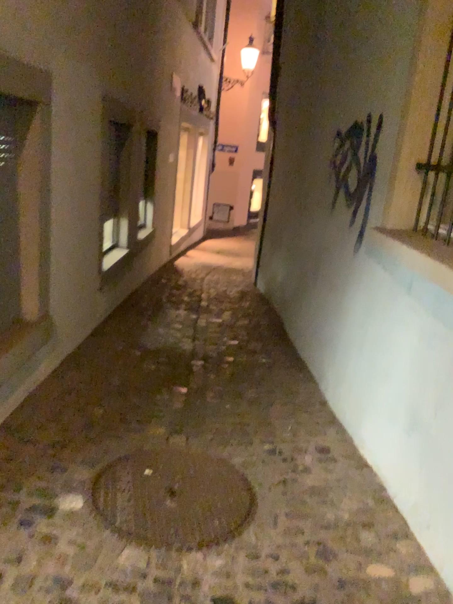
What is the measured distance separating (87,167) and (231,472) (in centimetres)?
225

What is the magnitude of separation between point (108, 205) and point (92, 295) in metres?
0.94

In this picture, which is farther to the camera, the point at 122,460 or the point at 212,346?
the point at 212,346

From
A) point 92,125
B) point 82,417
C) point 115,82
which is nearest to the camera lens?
point 82,417

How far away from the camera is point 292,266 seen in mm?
4664

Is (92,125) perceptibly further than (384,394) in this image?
Yes

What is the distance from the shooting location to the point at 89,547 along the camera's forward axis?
1775 mm

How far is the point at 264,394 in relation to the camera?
3.27 metres

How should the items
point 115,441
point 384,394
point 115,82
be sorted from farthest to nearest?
point 115,82 → point 115,441 → point 384,394

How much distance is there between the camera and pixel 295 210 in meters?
4.75

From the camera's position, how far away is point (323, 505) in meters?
2.15

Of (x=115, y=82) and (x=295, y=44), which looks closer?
(x=115, y=82)

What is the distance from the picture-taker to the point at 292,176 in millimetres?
4898

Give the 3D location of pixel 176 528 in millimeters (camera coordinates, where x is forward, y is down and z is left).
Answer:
(1939, 900, 188)

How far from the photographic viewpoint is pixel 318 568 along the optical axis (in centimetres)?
178

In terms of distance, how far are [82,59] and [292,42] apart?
106 inches

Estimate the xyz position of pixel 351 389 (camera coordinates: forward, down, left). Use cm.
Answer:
(279, 52, -70)

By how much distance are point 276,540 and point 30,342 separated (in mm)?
1636

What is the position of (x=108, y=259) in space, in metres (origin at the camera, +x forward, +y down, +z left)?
(4.52, -0.32, 1.05)

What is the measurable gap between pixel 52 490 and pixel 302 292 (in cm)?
265

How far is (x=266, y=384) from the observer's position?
3426 mm

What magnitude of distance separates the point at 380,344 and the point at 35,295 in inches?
74.2

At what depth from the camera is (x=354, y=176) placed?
3.10 metres
